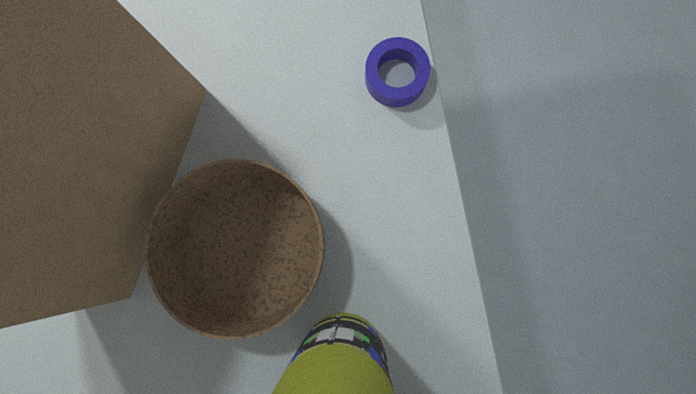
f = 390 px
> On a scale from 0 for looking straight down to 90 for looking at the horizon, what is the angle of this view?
7°
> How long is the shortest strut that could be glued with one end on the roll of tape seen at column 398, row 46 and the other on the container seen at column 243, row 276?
4 in
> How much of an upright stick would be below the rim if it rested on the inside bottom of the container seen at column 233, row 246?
2 in
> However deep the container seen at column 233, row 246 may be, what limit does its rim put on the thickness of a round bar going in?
5 in
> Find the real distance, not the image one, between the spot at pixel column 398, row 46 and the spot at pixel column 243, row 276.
9 in
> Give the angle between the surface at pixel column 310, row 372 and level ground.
60°
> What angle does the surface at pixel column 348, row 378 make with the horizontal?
60°
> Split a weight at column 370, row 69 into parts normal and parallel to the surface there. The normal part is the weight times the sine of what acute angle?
90°
